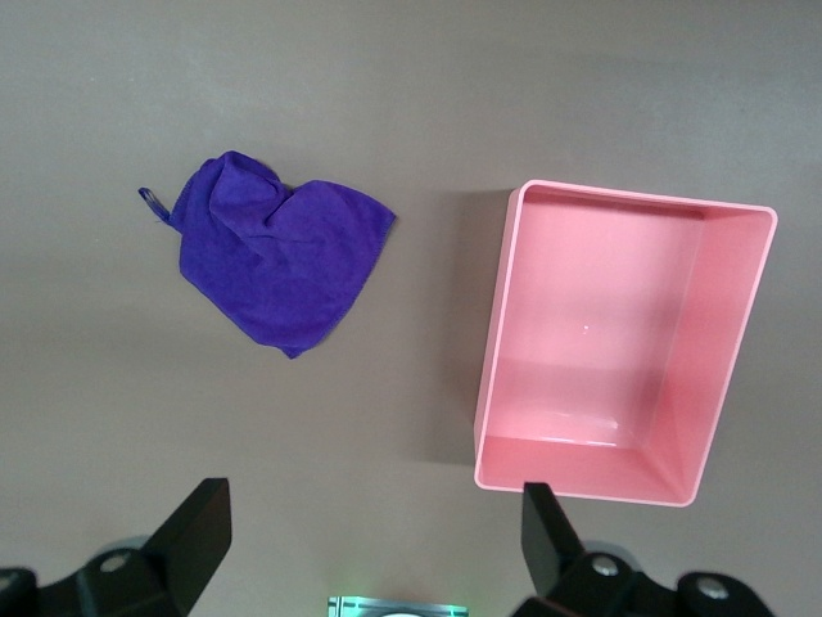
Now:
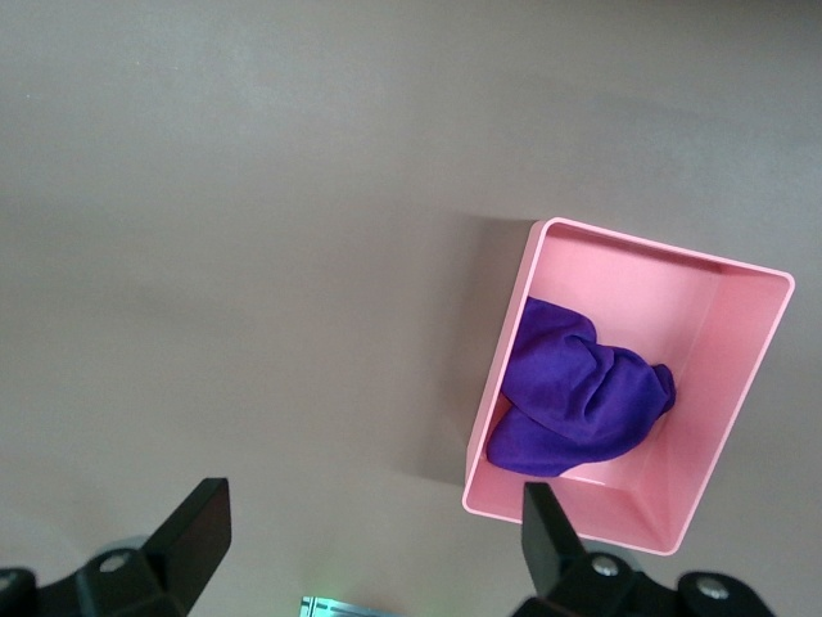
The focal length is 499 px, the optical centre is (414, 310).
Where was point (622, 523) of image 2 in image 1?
[635, 481]
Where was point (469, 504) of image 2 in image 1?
[482, 481]
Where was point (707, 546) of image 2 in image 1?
[723, 494]
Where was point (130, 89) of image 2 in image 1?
[88, 106]
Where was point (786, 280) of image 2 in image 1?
[768, 215]
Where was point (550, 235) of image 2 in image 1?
[528, 201]
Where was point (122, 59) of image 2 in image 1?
[76, 77]
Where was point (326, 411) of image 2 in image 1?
[328, 408]
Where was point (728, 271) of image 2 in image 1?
[710, 215]
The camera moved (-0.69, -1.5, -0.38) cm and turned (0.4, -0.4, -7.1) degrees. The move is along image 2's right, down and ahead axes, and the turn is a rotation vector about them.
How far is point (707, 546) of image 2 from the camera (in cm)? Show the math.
Match in image 1: (723, 494)
Lens distortion: small
With the camera's turn undone = (723, 494) rotated by (-0.4, 0.4, 7.1) degrees = (703, 536)
Disparity in y = 536 - 546 = -10 px
Pixels from centre = 536 - 310 = 226 px
Depth = (focal length * move down - pixels from centre * move ahead) / disparity = (499 * (-1.5) - 226 * (-0.38)) / (-10) = (-748.5 - (-85.88)) / (-10) = -662.62 / (-10) = 66.3 cm
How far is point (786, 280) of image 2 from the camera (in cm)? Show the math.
Match in image 1: (768, 215)
Lens distortion: small
With the camera's turn undone = (768, 215) rotated by (-0.4, 0.4, 7.1) degrees = (782, 263)
Disparity in y = 263 - 280 = -17 px
Pixels from centre = 263 - 310 = -47 px
Depth = (focal length * move down - pixels from centre * move ahead) / disparity = (499 * (-1.5) - (-47) * (-0.38)) / (-17) = (-748.5 - 17.86) / (-17) = -766.36 / (-17) = 45.1 cm
